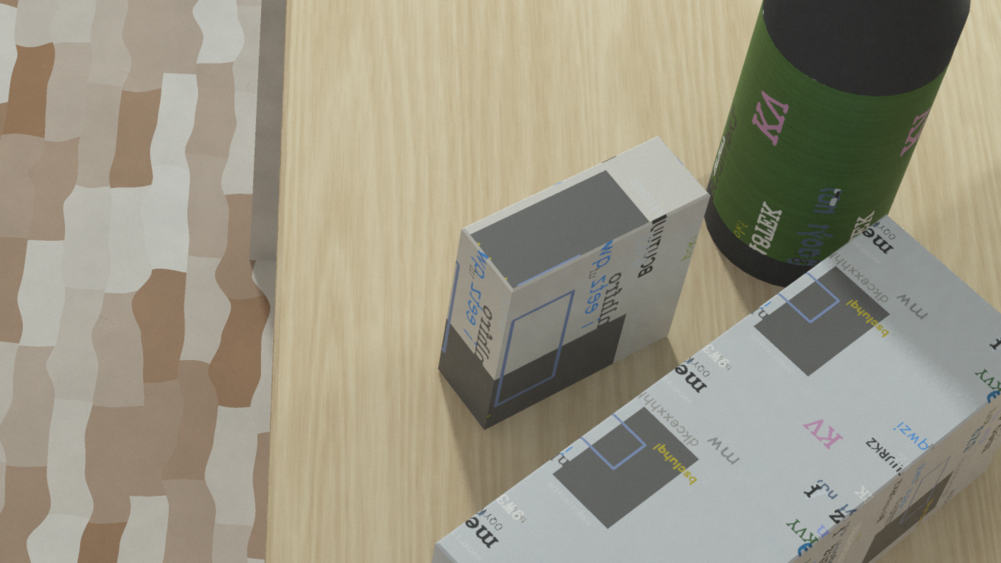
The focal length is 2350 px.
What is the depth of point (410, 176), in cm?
88.8
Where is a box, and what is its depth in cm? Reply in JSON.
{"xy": [569, 280], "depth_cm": 77.5}
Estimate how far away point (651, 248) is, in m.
0.794
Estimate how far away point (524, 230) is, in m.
0.772
